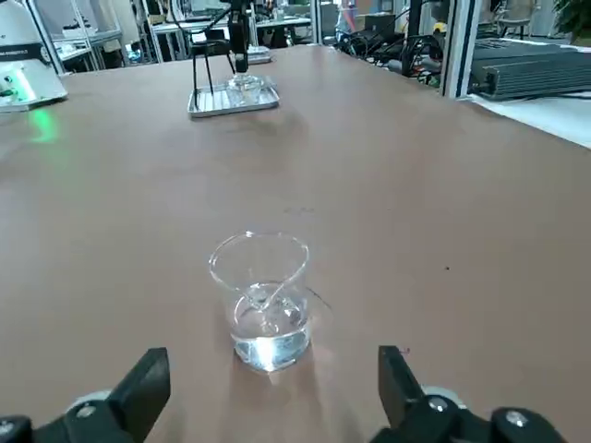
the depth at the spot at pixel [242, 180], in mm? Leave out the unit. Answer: 467
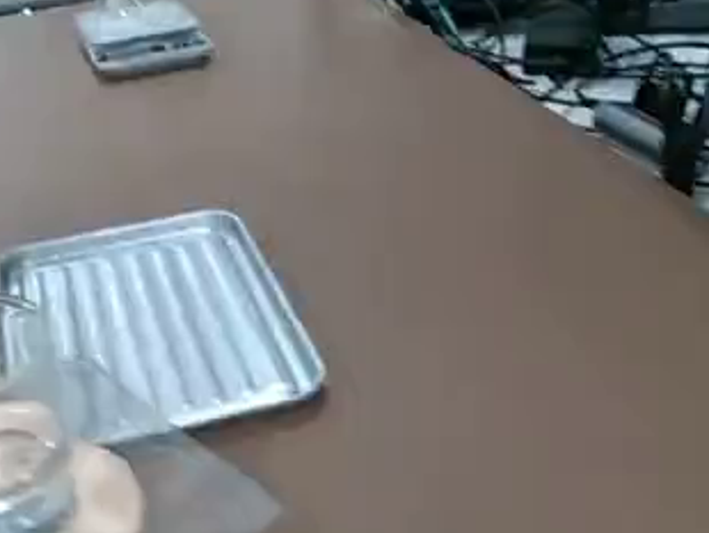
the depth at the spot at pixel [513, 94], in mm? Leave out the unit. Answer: 969
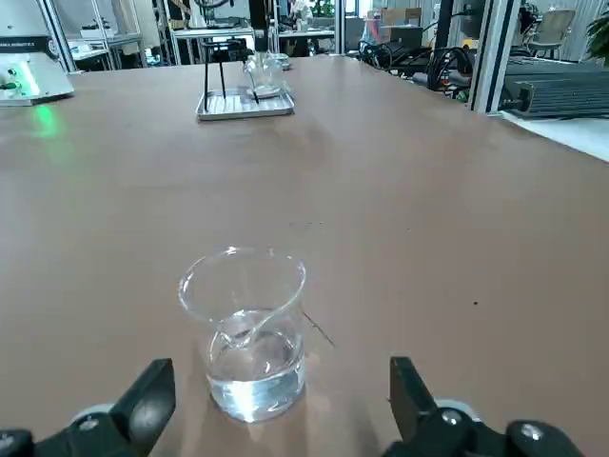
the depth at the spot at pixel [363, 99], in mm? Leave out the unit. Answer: 841
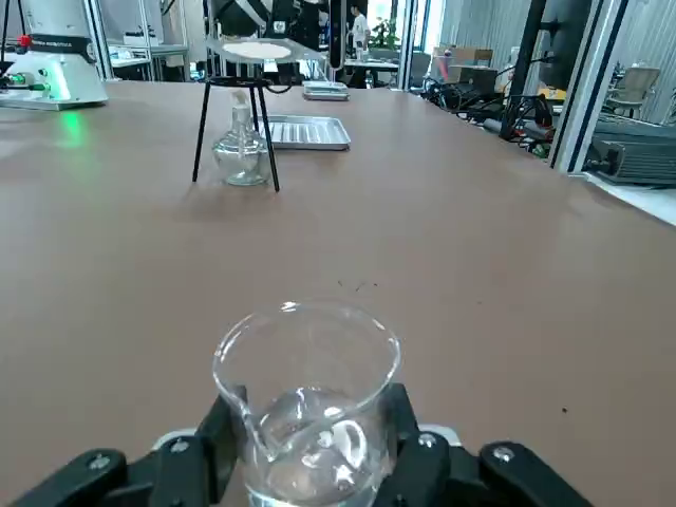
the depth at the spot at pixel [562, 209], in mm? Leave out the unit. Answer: 516
